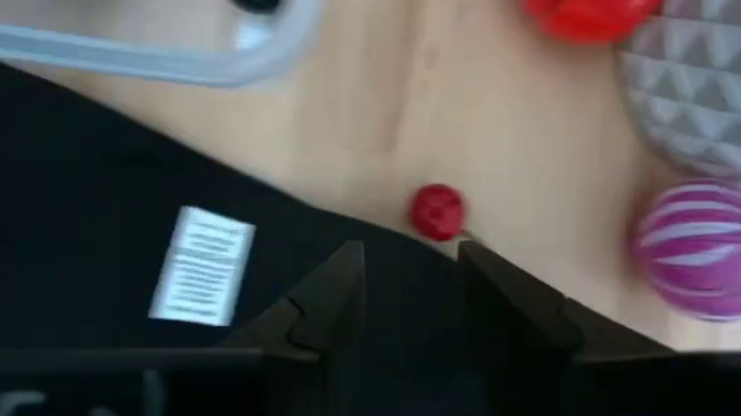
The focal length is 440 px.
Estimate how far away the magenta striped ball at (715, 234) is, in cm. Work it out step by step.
True size ≈ 5.0 cm
Opposite edges: (678, 308), (738, 189)
Size in pixels = √((738 - 678)² + (308 - 189)²) = 133 px
Distance from the camera = focal length × true size / size in pixels = 440 × 5.0 / 133 = 16.5 cm
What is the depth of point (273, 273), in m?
0.173
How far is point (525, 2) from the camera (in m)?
0.168
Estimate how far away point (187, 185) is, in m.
0.172
